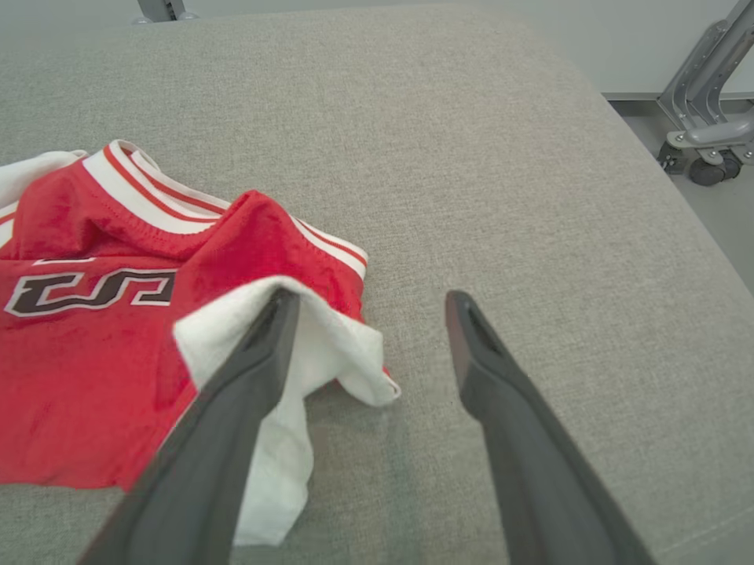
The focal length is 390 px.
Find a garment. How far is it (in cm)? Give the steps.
Position in the image: (31, 352)
Edge pixels: (110, 487), (158, 167)
Size in pixels = √((158 - 110)² + (487 - 167)²) = 324 px
Real size ≈ 14.2 cm
Depth = focal length × real size / size in pixels = 390 × 14.2 / 324 = 17.1 cm
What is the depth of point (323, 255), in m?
0.177
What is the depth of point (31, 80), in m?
0.282
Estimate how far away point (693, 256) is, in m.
0.235
